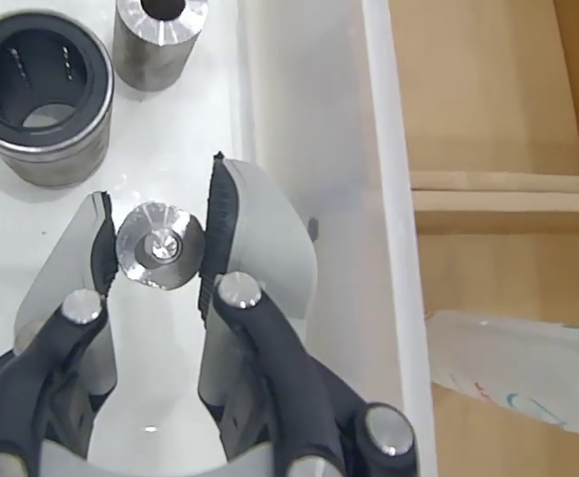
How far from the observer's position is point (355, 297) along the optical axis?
15.1 cm

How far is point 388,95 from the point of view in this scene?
138 millimetres

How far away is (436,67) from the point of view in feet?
0.879

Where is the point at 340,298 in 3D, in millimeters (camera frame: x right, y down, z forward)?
(16, 21, 159)

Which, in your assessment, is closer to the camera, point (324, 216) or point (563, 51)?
point (324, 216)

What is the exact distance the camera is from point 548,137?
29.8 cm

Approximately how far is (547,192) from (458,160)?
0.234 ft

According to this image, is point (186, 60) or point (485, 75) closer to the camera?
point (186, 60)

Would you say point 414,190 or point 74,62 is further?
point 414,190

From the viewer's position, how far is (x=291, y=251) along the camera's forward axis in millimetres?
104

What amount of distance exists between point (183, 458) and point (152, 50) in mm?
186

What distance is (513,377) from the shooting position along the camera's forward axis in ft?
0.656

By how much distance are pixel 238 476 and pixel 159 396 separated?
15.2cm

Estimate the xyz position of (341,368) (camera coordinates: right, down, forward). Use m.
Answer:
(0.017, 0.045, 0.161)

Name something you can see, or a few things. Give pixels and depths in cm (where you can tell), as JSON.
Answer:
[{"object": "small silver metal cylinder", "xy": [159, 256]}, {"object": "black-lined bearing sleeve", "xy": [37, 106], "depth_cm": 17.4}, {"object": "taller hollow steel bushing", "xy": [159, 26], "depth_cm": 15.4}, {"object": "clear plastic bin", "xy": [376, 36]}]

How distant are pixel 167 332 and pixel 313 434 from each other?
0.481 ft

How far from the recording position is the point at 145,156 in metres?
0.199

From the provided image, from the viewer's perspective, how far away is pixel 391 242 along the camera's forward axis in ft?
0.445
